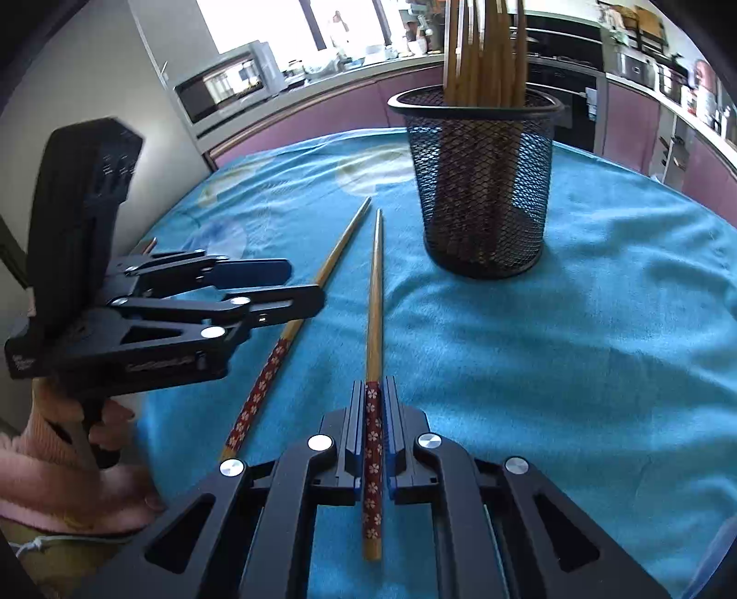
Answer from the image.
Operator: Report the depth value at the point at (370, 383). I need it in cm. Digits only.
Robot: 12.4
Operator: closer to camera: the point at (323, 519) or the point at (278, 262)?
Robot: point at (323, 519)
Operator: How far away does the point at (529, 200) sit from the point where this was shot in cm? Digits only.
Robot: 11.1
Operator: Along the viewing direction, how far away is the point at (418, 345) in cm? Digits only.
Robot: 13.6
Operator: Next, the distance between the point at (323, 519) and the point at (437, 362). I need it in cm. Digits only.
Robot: 8.8
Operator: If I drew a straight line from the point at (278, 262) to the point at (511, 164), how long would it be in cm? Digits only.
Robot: 14.6
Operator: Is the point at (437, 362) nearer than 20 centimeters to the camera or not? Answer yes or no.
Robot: yes
